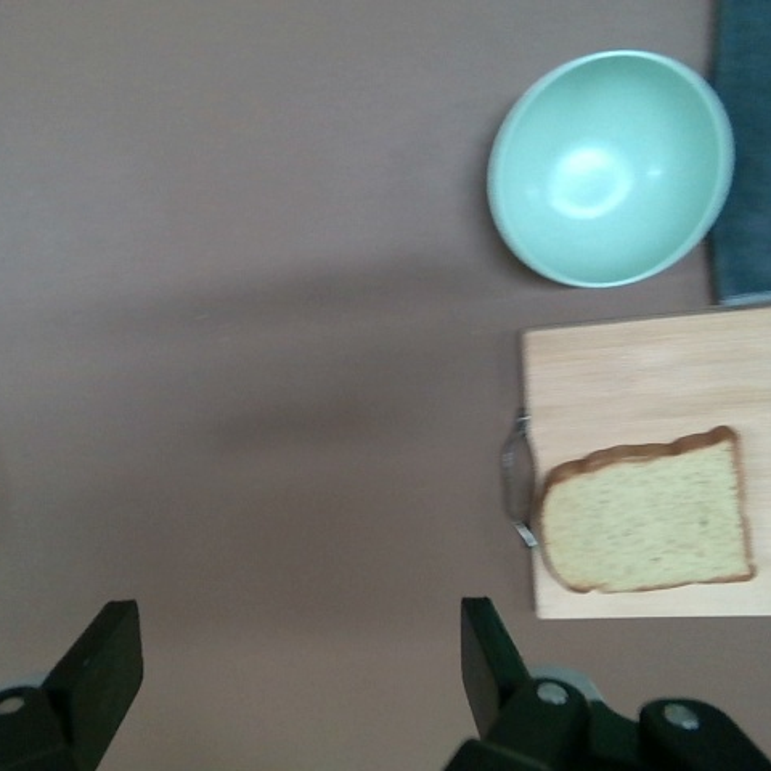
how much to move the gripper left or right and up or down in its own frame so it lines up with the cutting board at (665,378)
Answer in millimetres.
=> right: 239 millimetres, up: 35 millimetres
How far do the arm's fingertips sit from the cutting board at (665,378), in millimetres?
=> around 364 millimetres
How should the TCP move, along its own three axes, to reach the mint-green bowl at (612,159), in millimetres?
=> right: 187 millimetres, up: 178 millimetres, forward: 255 millimetres
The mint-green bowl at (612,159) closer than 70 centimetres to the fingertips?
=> yes
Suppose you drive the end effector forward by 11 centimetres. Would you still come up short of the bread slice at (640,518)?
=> yes
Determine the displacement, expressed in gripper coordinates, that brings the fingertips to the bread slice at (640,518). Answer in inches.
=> right: 9.0 inches, down: 2.6 inches, forward: 10.8 inches
